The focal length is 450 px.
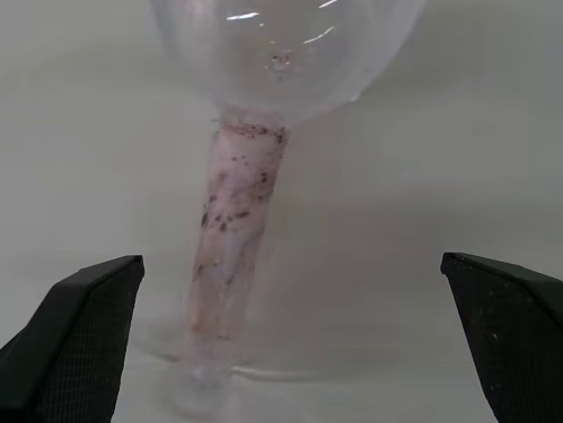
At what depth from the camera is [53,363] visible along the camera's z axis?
2.28 inches

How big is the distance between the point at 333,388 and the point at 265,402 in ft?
0.079

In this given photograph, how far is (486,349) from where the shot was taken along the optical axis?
88 mm

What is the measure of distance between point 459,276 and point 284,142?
0.173 feet

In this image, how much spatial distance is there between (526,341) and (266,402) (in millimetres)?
101

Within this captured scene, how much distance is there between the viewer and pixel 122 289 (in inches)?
3.43

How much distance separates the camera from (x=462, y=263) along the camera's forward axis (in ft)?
0.320

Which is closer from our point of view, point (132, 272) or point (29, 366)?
point (29, 366)

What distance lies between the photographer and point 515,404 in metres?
0.078

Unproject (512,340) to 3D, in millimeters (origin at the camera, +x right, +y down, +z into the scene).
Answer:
(40, 23, 79)

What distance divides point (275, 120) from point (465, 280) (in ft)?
0.204

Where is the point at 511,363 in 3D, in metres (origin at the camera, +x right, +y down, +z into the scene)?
(0.040, 0.027, 0.079)

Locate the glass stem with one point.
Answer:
(236, 211)

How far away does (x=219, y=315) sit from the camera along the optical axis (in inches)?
5.13

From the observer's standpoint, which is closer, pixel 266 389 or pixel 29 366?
pixel 29 366

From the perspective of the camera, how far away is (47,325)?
0.063 metres

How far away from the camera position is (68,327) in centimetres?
6.3

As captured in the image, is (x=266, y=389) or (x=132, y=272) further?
(x=266, y=389)
